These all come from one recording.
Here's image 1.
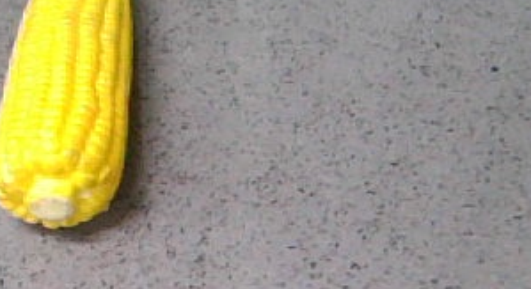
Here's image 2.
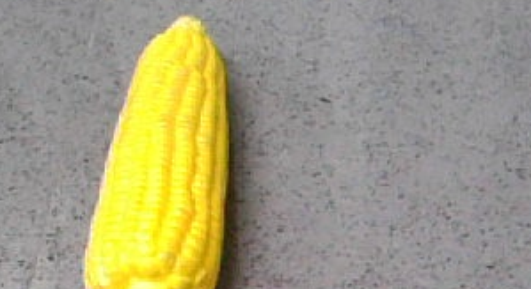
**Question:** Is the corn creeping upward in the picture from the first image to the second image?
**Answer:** No

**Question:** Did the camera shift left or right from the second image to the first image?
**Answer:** Right

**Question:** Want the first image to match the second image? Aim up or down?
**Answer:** Up

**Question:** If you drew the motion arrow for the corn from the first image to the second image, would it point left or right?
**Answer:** Right

